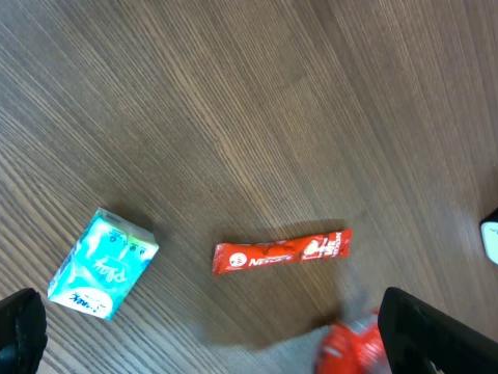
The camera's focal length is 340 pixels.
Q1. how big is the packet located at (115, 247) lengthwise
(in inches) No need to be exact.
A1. ~3 in

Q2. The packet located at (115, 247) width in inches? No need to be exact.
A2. ~2 in

